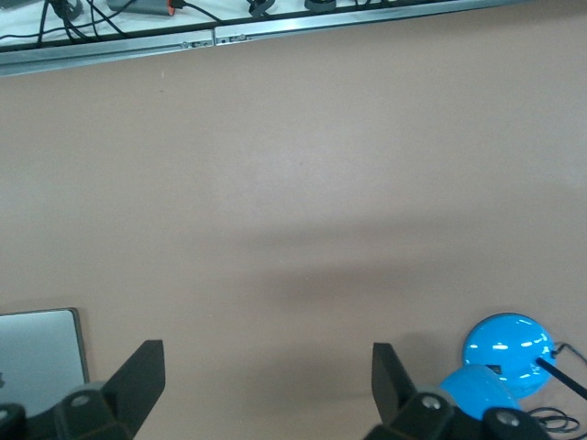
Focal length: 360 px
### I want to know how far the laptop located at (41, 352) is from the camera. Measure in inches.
23.4 inches.

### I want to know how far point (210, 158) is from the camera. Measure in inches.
22.1 inches.

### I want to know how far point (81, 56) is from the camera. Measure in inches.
21.9 inches.

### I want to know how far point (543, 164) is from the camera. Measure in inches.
21.2 inches.

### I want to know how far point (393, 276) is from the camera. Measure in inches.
22.2 inches.

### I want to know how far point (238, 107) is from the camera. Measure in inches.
21.8 inches.

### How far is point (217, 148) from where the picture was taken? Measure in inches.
22.1 inches.

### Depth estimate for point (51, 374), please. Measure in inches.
23.5 inches.

